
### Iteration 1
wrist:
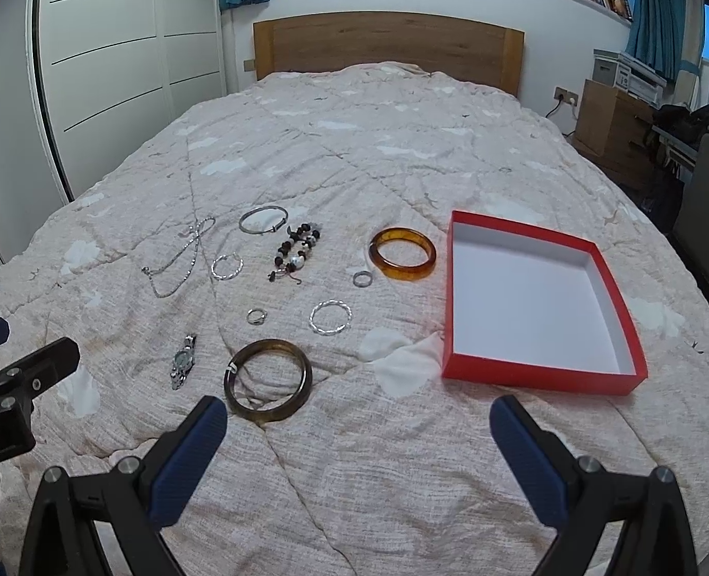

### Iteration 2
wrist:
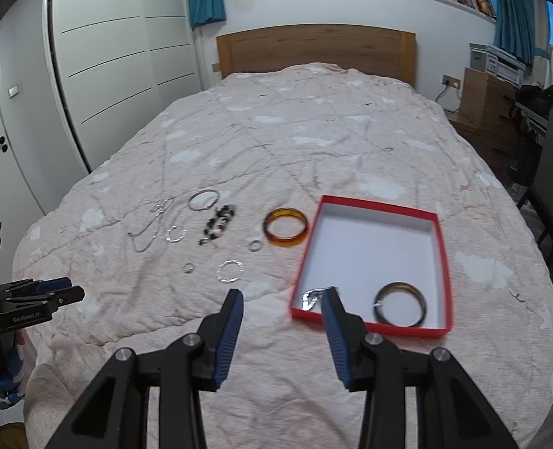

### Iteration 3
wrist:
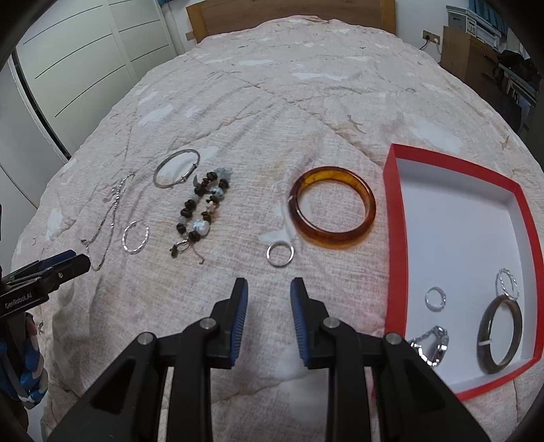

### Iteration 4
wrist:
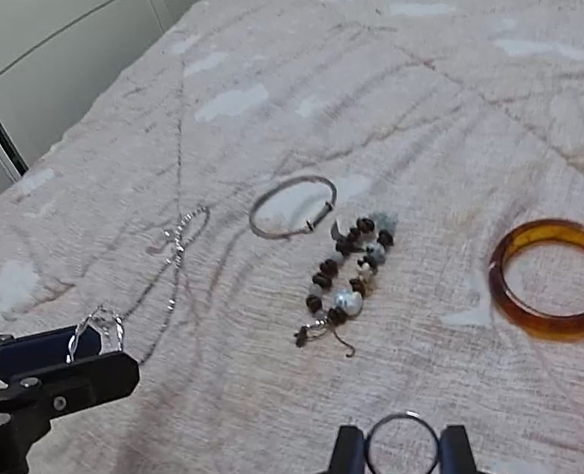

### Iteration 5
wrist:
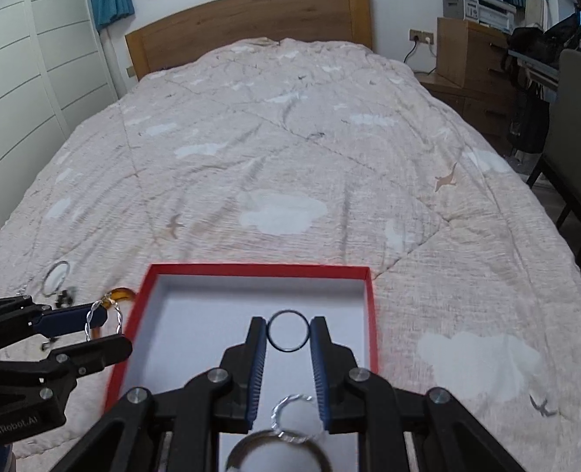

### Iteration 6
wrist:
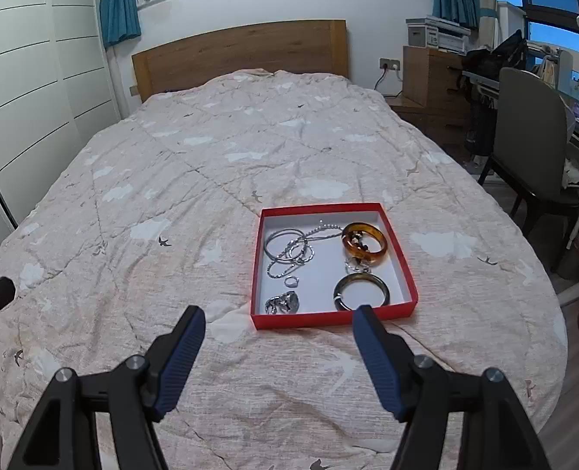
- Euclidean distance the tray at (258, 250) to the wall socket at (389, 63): 1948mm
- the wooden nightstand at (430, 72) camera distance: 1285mm
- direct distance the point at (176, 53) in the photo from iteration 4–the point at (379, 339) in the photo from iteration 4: 873mm
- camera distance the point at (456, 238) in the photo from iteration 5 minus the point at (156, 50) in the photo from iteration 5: -1030mm
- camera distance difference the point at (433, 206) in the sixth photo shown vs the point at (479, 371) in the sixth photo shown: 239mm
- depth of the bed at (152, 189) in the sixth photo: 596mm
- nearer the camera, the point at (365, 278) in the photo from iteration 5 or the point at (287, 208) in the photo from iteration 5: the point at (365, 278) in the photo from iteration 5
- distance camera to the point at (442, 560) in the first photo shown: 143mm
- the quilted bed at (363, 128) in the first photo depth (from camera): 745mm
